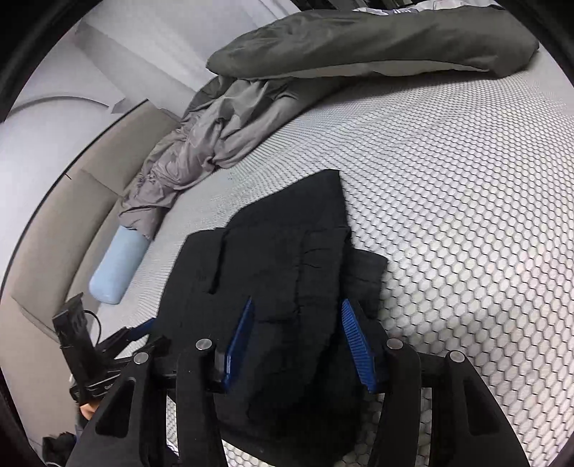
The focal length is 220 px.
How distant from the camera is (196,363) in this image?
0.06m

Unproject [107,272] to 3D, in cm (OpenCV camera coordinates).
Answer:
(-80.4, 11.6, 69.9)

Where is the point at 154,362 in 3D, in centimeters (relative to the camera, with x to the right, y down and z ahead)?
(-5.1, 4.3, 6.1)

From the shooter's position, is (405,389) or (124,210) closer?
(405,389)

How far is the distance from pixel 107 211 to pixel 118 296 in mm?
930

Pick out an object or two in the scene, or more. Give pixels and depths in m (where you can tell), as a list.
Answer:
- darker cover [359, 43]
- pants [280, 259]
- beige headboard [72, 201]
- light blue pillow [118, 266]: 0.717 m

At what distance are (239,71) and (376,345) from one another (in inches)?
31.47

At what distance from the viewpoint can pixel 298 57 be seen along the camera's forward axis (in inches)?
14.72

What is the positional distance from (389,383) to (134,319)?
674 mm

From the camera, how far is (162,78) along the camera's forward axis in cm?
170.5

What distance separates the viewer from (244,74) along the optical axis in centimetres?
53.2

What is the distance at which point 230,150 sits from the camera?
650 mm

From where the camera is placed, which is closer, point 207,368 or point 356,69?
point 207,368

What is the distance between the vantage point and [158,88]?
1789 mm

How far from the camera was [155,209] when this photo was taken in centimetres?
86.5

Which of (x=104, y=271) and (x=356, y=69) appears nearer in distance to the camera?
(x=356, y=69)

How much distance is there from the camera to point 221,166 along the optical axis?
2.302ft

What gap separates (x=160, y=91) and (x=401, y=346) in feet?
10.14
